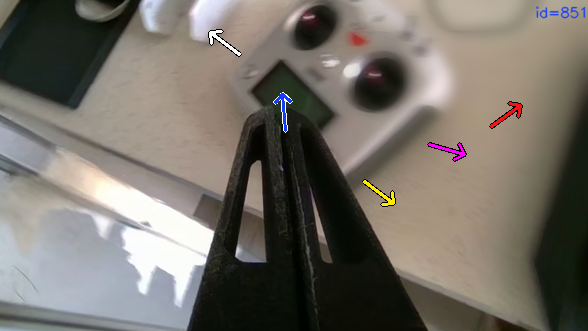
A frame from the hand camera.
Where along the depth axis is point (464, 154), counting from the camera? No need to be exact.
0.40 m.

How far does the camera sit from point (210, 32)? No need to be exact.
0.50 m.

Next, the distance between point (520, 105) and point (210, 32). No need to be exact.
0.31 m.

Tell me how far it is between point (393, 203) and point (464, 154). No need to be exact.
0.07 m.

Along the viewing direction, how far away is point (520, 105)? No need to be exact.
0.40 m.

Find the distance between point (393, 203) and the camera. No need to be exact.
0.40 m.

